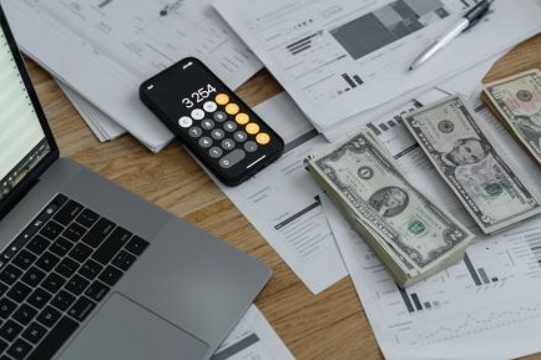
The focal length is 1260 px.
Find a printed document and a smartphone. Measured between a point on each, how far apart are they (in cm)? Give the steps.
Printed document: pixel (292, 201), depth ≈ 119.6 cm
Smartphone: pixel (211, 121), depth ≈ 122.2 cm
Gap across the image ≈ 10.9 cm
Depth gap = 122.2 − 119.6 = 2.6 cm
Distance = √(gap across the image² + depth gap²) = √(10.9² + 2.6²) = 11.2 cm
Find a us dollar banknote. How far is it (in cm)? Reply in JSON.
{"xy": [389, 206], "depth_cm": 117.1}
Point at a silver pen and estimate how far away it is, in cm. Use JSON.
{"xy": [455, 30], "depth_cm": 128.3}
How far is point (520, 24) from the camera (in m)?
1.303
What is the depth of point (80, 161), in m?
1.218
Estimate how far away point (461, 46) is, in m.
1.289
